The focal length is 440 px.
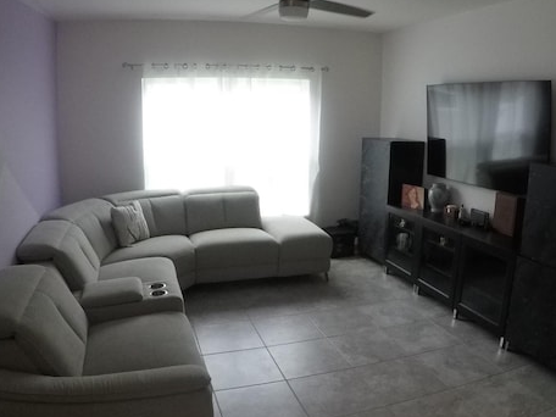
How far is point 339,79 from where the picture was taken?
502 centimetres

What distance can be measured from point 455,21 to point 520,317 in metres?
2.61

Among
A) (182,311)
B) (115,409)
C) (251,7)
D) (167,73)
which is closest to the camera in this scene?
(115,409)

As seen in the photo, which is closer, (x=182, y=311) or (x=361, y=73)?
(x=182, y=311)

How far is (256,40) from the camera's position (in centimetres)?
466

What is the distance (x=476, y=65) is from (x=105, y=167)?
3620 millimetres

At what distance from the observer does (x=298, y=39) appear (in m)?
4.79

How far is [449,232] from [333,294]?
3.85ft

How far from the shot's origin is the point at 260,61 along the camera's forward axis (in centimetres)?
471

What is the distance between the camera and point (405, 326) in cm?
345

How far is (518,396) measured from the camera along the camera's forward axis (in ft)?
8.52

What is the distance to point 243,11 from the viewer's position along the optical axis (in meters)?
3.91

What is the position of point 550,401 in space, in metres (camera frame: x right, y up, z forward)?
(1.62, -1.15, 2.56)

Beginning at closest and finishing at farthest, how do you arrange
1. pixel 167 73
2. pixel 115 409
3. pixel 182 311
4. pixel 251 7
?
pixel 115 409, pixel 182 311, pixel 251 7, pixel 167 73

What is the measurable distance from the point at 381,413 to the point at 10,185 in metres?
2.56

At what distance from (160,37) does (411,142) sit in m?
2.70

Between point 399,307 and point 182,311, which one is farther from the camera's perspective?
point 399,307

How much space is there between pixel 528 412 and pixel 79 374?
241cm

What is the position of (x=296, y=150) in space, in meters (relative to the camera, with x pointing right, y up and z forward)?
(0.22, 0.65, 4.95)

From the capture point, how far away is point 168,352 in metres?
2.20

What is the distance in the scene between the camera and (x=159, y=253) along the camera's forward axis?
377cm

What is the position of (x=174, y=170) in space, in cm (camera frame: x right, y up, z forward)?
(-107, 40, 466)

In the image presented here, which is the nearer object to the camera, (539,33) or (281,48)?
(539,33)
